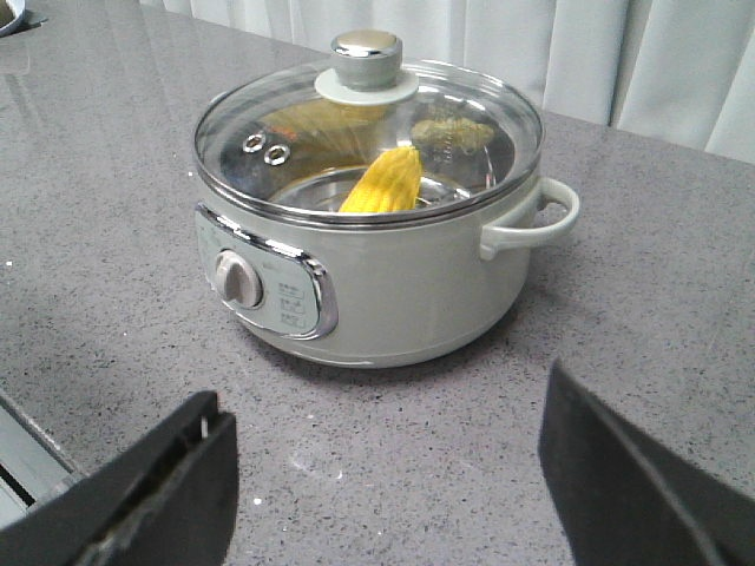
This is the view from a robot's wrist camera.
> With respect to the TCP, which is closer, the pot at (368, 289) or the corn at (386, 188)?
pot
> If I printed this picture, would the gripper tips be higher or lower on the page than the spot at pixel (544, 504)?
higher
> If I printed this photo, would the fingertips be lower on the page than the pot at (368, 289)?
yes
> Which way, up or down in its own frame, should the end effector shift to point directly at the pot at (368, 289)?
down
